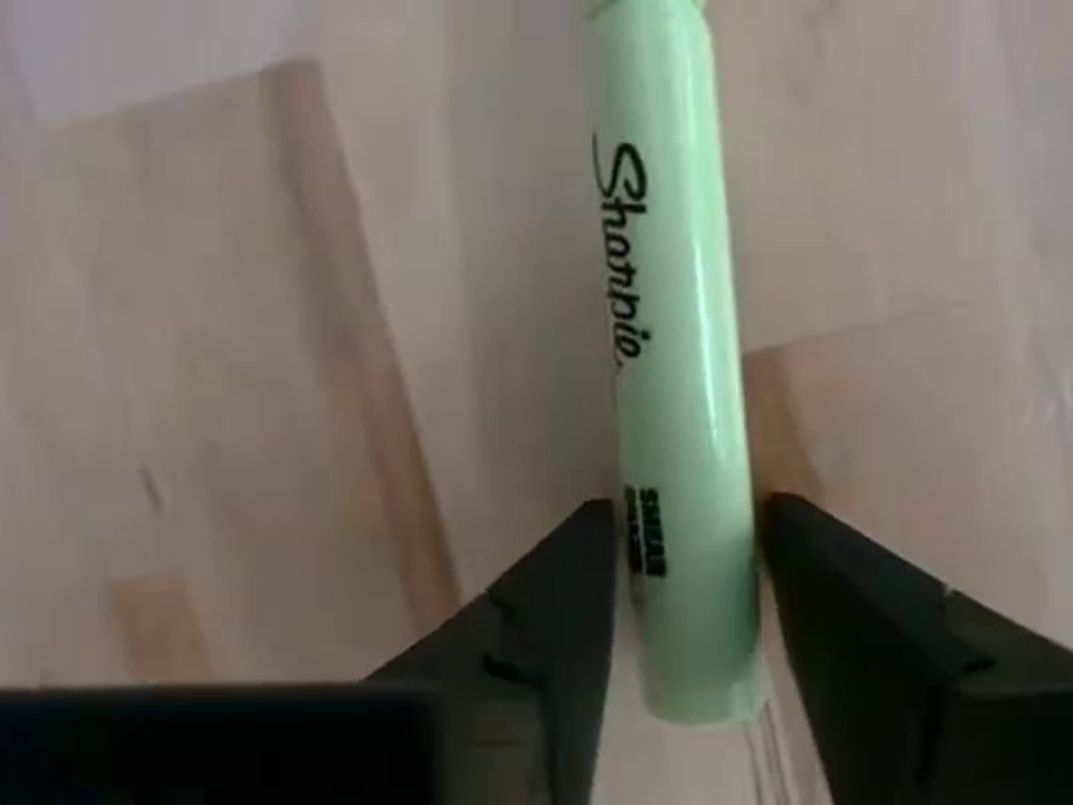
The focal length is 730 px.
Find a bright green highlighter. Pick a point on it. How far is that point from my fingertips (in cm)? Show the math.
Where the fingertips would meet: pixel (703, 525), depth: about 10.9 cm
Bright green highlighter: pixel (656, 115), depth: about 7.4 cm
Forward = object depth - fingertip depth = 7.4 - 10.9 = -3.5 cm
Right of the fingertips: about -0.8 cm
Down from the fingertips: about -4.8 cm
Total distance = sqrt(forward^2 + right^2 + down^2) = sqrt((-3.5)^2 + (-0.8)^2 + (-4.8)^2) = 6.0 cm
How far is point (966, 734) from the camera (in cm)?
5.5
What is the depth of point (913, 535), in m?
0.089
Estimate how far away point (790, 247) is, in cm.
8.2
